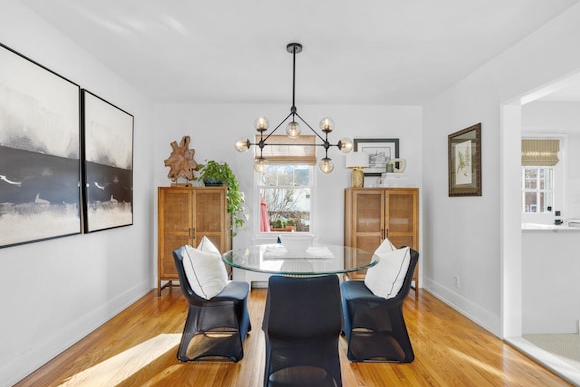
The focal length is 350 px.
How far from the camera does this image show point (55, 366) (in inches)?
101

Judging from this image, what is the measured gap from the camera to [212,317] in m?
2.75

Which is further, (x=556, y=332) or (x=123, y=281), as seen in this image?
(x=123, y=281)

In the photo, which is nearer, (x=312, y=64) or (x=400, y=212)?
(x=312, y=64)

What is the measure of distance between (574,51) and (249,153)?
3.57 m

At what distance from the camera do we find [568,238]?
3.18 meters

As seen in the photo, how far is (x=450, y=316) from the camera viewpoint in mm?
3733

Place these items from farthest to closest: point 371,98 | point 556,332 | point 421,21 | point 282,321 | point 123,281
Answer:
point 371,98 → point 123,281 → point 556,332 → point 421,21 → point 282,321

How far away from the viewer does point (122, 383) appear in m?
2.34

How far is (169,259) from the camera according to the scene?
443cm

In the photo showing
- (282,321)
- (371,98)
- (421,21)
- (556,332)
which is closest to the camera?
(282,321)

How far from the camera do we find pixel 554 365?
258cm

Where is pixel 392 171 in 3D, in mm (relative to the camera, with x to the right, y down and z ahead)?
(1383, -296, 4771)

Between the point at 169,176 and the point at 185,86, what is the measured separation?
1.18 m

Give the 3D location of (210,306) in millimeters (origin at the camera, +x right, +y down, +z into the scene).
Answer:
(-611, 869, 2706)

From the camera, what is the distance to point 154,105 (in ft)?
16.0

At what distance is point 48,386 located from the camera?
90.3 inches

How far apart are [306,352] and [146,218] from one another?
3.28m

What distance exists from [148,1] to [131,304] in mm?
3218

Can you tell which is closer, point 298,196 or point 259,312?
point 259,312

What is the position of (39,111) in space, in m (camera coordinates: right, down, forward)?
(-1.78, -0.58, 2.51)

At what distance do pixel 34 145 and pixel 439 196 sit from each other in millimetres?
4249

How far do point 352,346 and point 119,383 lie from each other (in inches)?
65.4
